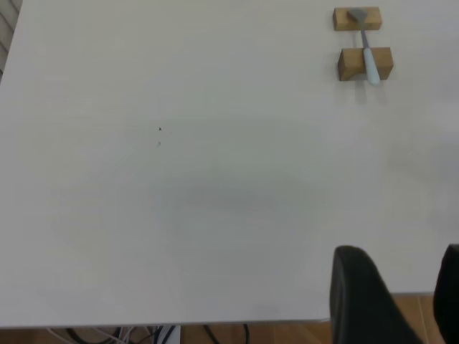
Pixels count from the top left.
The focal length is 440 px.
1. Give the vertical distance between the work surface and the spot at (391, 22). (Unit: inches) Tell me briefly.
Measured up from the work surface, the spot at (391, 22) is at 0.0 inches.
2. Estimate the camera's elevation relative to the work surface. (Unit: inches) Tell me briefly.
The camera is 17.9 inches above the work surface.
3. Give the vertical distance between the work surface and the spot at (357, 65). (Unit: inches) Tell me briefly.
Measured up from the work surface, the spot at (357, 65) is at 1.2 inches.
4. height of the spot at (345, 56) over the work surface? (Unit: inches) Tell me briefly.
The spot at (345, 56) is 1.2 inches above the work surface.
